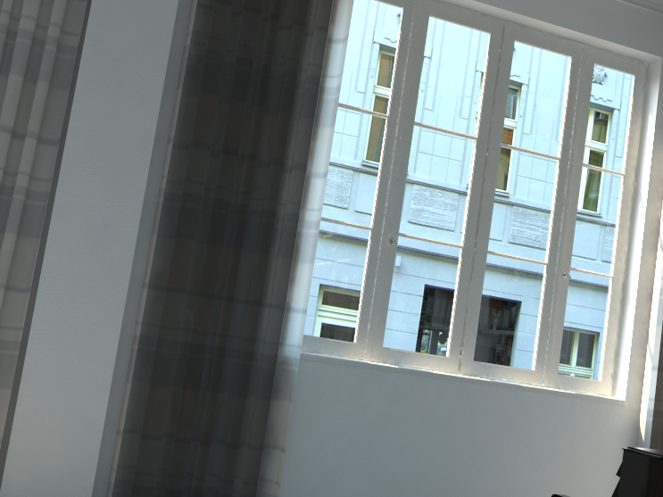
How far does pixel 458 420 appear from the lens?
411 cm

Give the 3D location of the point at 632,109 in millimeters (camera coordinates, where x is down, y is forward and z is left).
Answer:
(-818, 4719, -1767)

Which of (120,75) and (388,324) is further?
(388,324)

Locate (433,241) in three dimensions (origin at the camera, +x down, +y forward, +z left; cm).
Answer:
(-4, 424, -54)

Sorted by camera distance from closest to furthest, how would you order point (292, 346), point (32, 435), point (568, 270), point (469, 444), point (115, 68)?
1. point (32, 435)
2. point (115, 68)
3. point (292, 346)
4. point (469, 444)
5. point (568, 270)

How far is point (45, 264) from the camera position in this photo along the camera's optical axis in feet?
11.1

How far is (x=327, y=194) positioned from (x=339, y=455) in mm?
1311

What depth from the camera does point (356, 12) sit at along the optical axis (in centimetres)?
418

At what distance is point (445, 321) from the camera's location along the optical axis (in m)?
4.24

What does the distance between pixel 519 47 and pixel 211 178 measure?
196 centimetres

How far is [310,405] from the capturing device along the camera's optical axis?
385cm

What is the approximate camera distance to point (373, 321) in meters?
4.08

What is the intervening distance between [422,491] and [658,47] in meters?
2.88

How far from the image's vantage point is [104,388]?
3.42 metres

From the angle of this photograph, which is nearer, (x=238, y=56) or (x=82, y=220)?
(x=82, y=220)

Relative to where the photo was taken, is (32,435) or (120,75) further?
(120,75)

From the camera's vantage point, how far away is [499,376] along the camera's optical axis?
4.32 m

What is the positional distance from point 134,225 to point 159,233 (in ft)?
0.53

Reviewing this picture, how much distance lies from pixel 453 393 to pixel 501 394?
0.28m

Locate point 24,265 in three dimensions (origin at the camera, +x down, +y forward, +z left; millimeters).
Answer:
(74, 3406, 1337)

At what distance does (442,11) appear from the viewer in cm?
434

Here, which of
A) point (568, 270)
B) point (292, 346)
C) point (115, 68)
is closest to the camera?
point (115, 68)

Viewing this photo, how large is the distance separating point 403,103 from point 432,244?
0.76m
